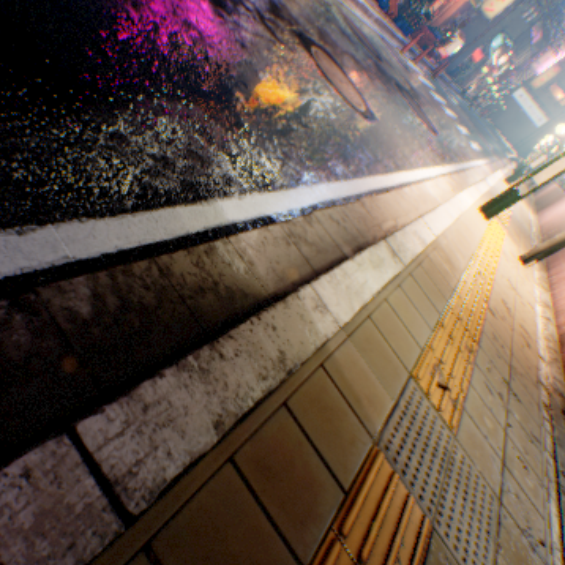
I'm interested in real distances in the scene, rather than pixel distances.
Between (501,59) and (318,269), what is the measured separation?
176 ft

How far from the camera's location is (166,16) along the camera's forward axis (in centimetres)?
336

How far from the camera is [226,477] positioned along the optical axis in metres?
1.19

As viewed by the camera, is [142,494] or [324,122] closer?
[142,494]

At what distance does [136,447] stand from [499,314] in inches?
172

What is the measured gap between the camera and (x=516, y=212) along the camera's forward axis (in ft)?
45.0

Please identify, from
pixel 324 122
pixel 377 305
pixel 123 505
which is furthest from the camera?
pixel 324 122

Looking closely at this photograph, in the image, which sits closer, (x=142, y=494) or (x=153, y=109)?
(x=142, y=494)

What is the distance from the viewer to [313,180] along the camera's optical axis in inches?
147

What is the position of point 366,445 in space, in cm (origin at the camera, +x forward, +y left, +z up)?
(178, -28, -57)

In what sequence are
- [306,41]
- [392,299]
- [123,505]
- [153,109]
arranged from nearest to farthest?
[123,505], [153,109], [392,299], [306,41]

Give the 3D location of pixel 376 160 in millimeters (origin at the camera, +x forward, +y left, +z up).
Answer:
(5786, -958, 1297)

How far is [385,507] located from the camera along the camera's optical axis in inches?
64.3

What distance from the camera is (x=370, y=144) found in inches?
237

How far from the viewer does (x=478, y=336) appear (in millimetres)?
3811

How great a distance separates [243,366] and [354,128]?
4855mm

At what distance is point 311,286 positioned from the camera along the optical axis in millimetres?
2171

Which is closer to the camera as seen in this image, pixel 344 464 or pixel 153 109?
pixel 344 464

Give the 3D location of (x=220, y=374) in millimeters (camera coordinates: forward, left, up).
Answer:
(1383, 178, -259)

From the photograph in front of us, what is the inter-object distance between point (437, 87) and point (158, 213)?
2626 centimetres

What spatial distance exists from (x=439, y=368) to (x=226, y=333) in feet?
5.27

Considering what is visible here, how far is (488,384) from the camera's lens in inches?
131

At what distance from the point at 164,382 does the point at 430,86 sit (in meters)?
22.6
